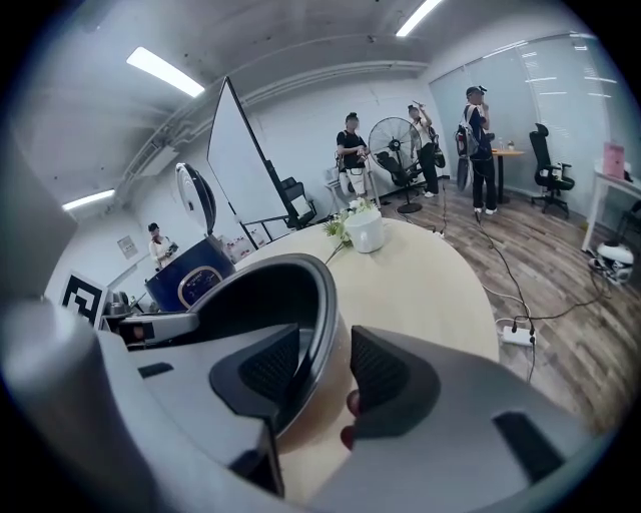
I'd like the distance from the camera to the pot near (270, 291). 161 millimetres
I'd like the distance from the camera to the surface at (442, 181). 2899 millimetres
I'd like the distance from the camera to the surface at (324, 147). 2589 millimetres
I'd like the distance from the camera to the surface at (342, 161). 2048 millimetres
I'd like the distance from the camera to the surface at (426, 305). 208 millimetres
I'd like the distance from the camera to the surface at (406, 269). 294 millimetres
